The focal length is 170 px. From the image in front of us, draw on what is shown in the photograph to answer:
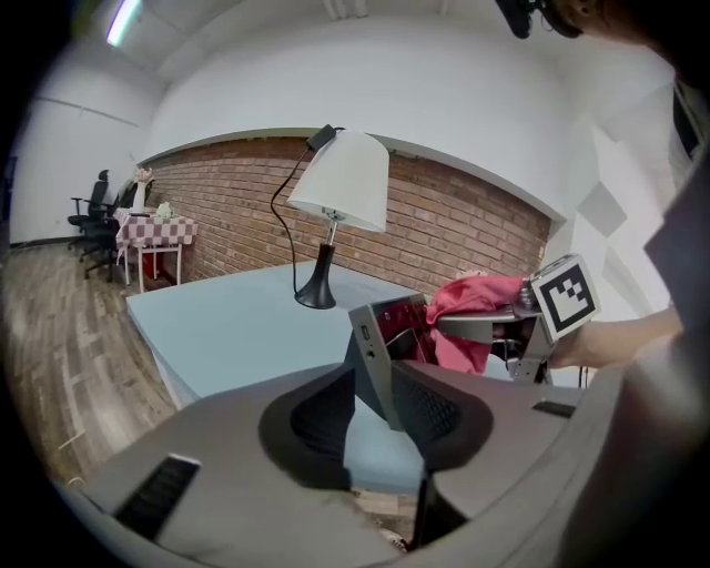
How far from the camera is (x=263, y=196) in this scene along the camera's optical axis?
885 millimetres

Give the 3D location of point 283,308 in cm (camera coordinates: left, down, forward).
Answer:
(15.6, 5.8, 30.7)

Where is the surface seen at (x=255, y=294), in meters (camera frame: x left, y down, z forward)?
(0.228, 0.032, 0.319)

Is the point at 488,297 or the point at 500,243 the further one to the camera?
the point at 500,243

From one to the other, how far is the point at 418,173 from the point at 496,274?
691 mm

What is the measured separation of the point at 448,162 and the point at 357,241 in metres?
0.61

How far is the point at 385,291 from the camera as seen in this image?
2.195ft

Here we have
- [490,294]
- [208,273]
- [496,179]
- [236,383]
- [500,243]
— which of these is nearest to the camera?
[236,383]

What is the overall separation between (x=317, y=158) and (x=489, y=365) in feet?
1.81

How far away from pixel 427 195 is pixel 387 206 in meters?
0.22

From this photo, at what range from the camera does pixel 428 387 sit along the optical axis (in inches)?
2.88

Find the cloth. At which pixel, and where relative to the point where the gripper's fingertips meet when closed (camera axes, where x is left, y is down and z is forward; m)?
[473, 303], offset (-0.128, -0.023, 0.075)

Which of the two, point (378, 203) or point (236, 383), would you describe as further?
point (378, 203)

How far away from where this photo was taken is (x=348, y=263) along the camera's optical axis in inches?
34.39

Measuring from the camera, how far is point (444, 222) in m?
0.79

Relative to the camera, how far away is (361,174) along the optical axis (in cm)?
26.7

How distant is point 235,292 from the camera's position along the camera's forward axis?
295 mm

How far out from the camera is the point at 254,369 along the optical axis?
159 mm
